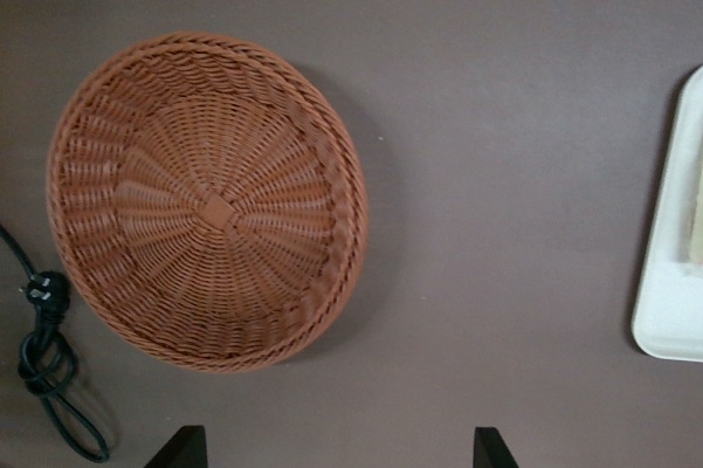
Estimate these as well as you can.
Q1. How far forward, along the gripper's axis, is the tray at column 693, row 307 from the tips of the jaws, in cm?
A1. Roughly 26.1 centimeters ahead of the tips.

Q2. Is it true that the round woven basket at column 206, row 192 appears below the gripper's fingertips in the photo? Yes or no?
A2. No.

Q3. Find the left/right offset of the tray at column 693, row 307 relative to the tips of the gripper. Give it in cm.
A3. Around 31.1 centimeters to the right.

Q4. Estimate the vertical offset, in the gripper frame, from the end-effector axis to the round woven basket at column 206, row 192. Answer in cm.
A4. You'd move 9.6 centimeters up.

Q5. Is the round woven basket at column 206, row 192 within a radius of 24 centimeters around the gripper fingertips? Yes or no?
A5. no

